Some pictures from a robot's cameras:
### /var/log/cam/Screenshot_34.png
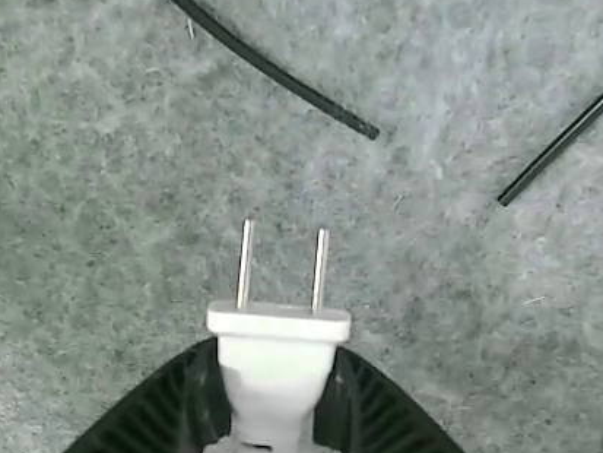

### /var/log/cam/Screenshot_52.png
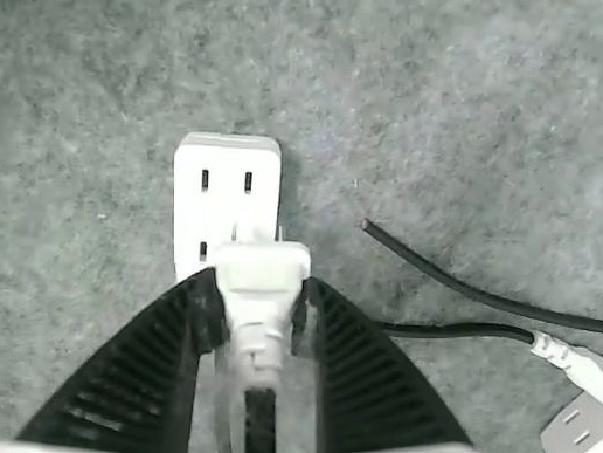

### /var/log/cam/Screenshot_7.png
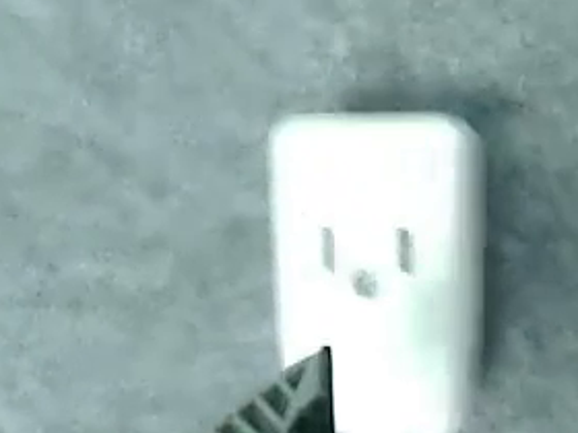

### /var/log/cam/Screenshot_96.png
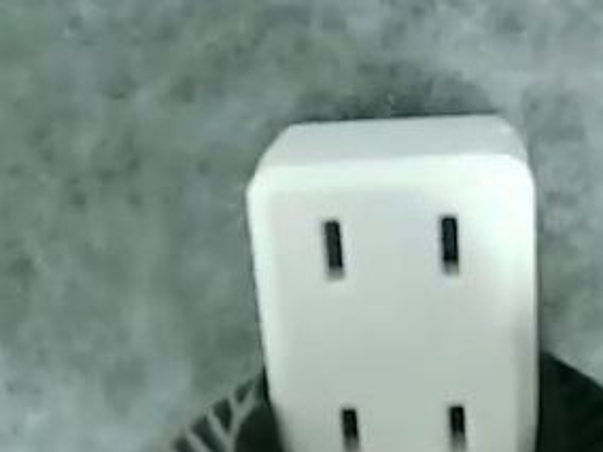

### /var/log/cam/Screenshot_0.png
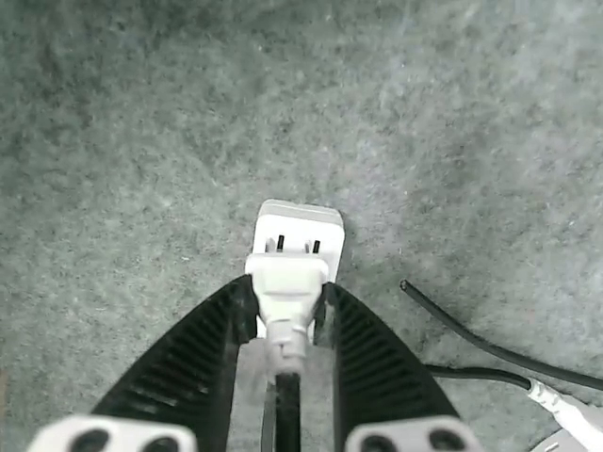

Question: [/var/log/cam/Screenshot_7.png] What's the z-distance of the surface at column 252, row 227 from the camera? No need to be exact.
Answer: About 0.16 metres from the camera.

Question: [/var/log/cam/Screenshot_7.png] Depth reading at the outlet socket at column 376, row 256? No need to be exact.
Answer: 0.14 metres or so.

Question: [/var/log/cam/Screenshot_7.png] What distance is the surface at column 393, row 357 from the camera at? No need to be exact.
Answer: 0.14 metres or so.

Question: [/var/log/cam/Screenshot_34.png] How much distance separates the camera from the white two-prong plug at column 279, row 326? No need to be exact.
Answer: 0.12 metres.

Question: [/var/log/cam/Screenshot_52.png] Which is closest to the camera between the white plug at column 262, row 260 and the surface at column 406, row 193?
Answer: Pretty sure it's the white plug at column 262, row 260.

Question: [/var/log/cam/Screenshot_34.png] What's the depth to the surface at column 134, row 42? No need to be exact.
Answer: Roughly 0.17 metres.

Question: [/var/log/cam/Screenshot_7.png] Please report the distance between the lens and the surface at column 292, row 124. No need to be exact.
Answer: It's about 0.15 metres away.

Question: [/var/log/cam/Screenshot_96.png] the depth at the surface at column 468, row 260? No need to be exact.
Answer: I'd say 0.10 metres.

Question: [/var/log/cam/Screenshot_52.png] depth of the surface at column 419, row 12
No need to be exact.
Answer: Roughly 0.14 metres from the viewpoint.

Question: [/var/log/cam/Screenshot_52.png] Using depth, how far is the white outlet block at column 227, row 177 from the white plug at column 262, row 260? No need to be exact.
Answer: 0.03 metres

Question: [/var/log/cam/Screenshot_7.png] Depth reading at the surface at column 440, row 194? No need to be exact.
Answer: Somewhere near 0.14 metres.

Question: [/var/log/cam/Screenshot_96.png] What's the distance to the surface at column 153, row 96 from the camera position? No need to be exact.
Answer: 0.12 metres or so.

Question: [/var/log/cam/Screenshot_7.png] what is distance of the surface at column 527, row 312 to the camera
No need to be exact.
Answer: It's about 0.14 metres away.

